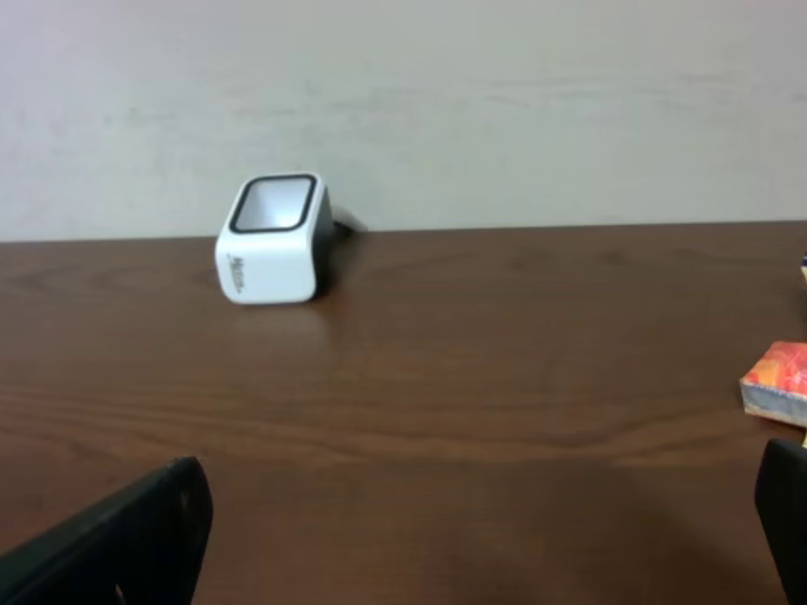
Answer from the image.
To reach the white glowing scanner, the hand has to go left.
The forward distance from the fingertips along the gripper's axis to the white glowing scanner is 0.358m.
